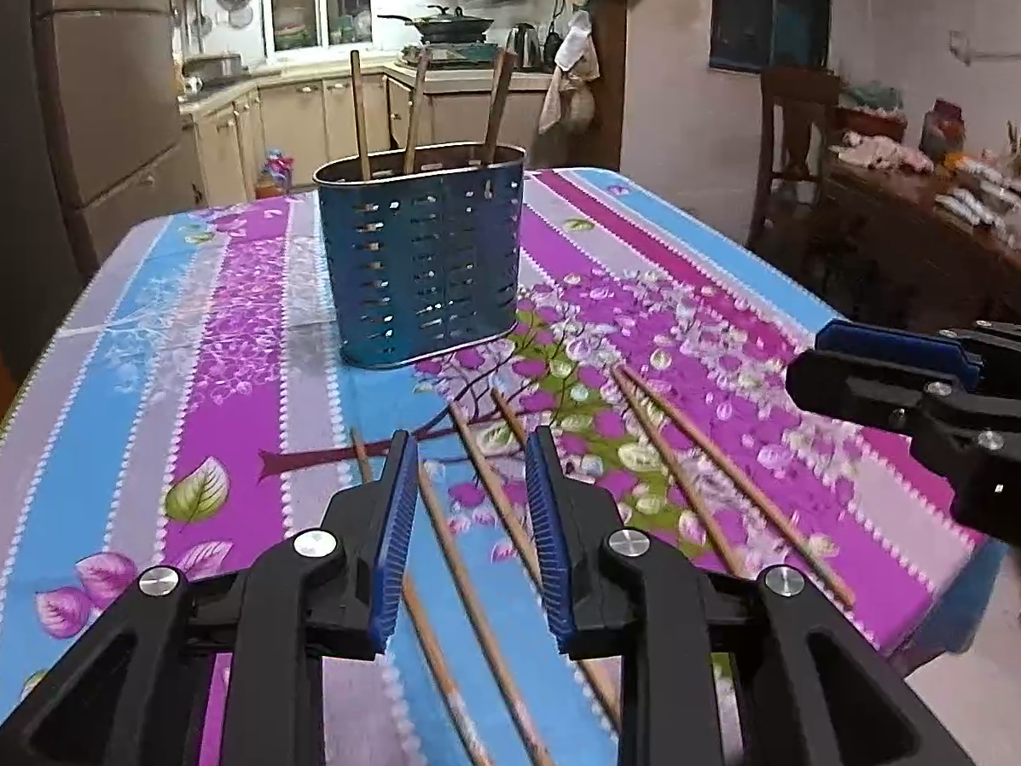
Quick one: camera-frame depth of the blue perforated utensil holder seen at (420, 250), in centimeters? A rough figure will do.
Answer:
35 cm
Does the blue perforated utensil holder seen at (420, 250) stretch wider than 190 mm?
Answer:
Nope
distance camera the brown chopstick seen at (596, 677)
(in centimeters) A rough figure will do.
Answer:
18 cm
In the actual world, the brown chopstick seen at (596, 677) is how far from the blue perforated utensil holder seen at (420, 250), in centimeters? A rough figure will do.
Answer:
28 cm
